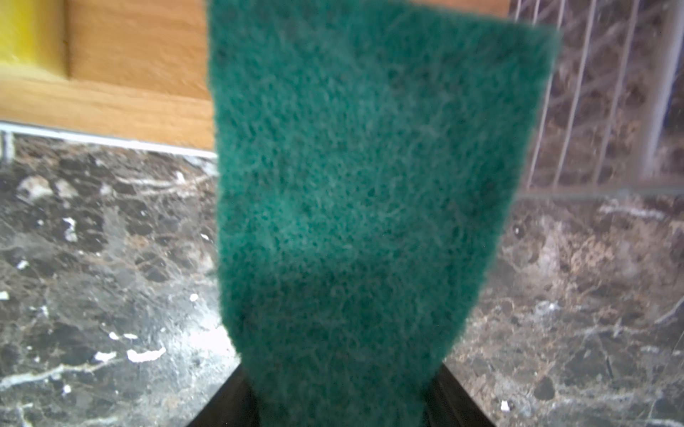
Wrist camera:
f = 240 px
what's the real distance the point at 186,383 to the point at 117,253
About 8.3 cm

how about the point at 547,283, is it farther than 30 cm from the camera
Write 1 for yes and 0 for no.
0

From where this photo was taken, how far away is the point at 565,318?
About 16.3 cm

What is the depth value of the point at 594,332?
About 16.6 cm

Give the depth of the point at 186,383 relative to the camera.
About 14.5 cm

